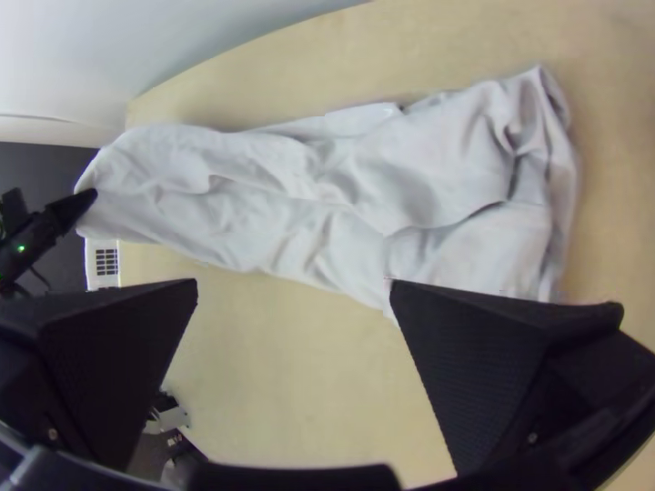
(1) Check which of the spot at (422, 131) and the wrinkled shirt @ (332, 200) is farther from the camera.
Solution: The wrinkled shirt @ (332, 200)
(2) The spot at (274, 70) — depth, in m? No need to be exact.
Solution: 0.33 meters
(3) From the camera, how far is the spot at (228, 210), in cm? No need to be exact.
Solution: 36 centimeters
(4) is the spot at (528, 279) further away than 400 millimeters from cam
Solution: No
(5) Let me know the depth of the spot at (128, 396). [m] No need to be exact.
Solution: 0.06 meters
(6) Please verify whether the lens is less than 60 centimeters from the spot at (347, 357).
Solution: Yes
